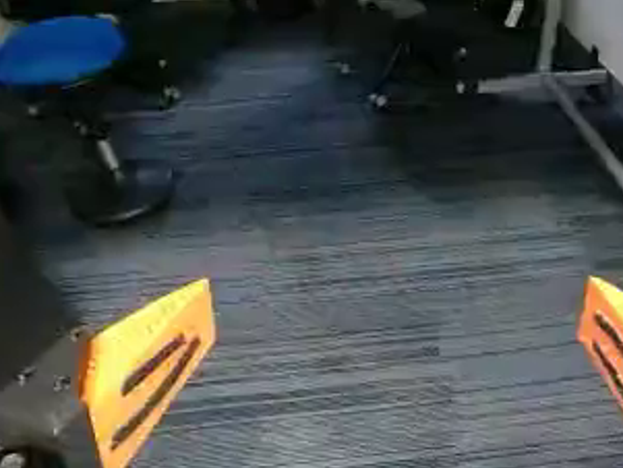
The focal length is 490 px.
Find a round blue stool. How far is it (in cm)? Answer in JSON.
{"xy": [52, 61], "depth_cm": 122.9}
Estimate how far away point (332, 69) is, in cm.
233.7
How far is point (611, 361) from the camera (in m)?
0.159
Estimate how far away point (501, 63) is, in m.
2.298
